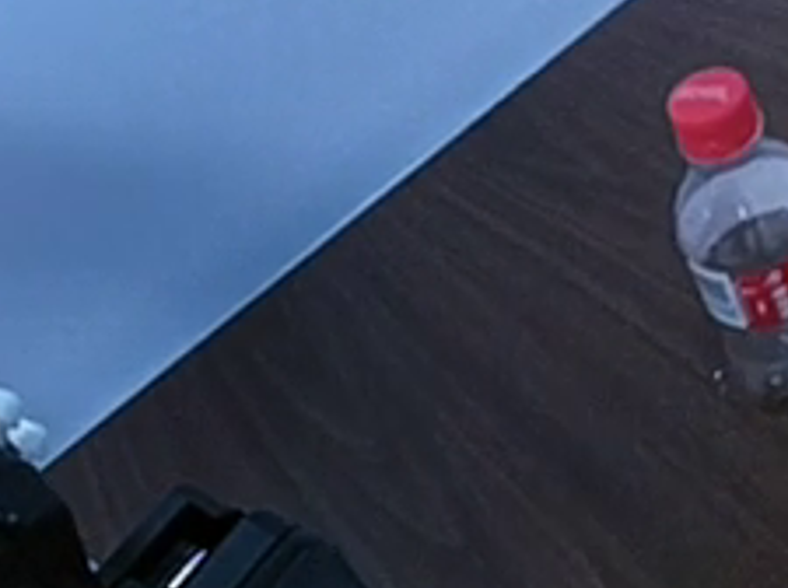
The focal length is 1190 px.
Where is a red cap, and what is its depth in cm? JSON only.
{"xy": [716, 110], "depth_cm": 39.2}
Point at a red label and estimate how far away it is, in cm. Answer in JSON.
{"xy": [768, 299], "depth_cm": 42.4}
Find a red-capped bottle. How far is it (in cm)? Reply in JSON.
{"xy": [754, 215], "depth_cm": 41.2}
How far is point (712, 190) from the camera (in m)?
0.417
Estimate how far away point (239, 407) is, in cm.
65.9
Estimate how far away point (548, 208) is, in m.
0.651
